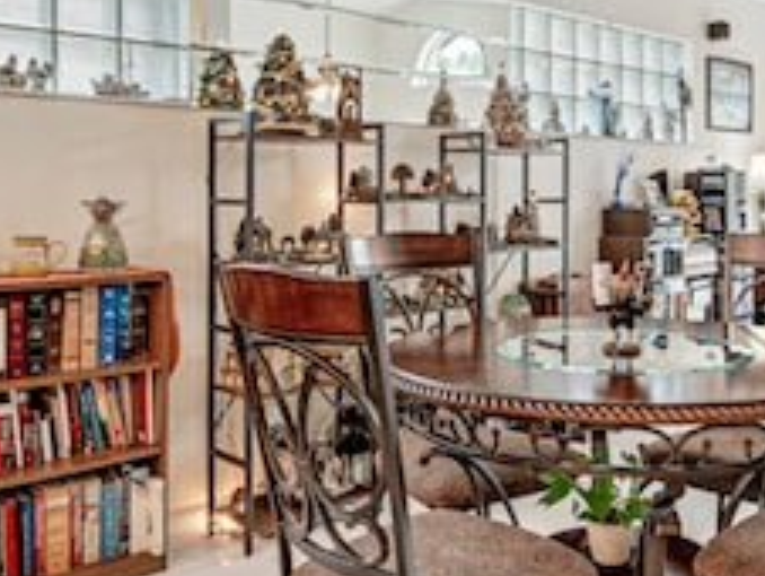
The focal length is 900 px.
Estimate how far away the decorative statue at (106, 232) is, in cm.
281.6
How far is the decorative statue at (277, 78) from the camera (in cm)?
313.1
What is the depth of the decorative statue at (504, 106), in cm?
404.3
